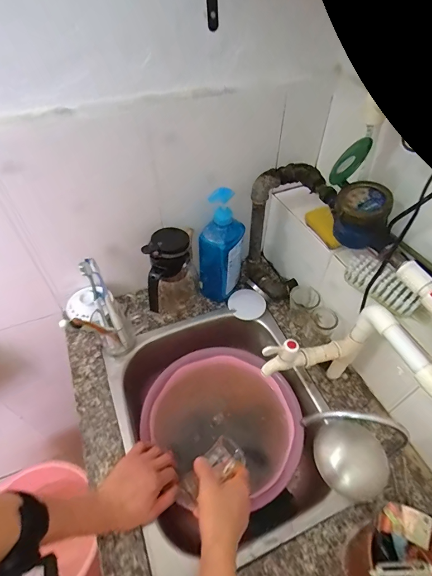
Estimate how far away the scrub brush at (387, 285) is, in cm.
54.9
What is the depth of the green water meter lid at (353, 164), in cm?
52.3
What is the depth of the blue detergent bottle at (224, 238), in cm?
70.2
